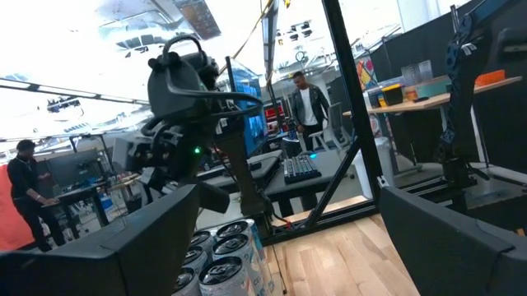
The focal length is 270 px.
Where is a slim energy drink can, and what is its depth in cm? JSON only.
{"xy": [224, 276], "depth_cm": 30.4}
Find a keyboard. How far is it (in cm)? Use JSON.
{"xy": [300, 171], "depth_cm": 119.2}
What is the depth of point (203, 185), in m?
0.303
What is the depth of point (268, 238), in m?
0.790
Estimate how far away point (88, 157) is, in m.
3.939
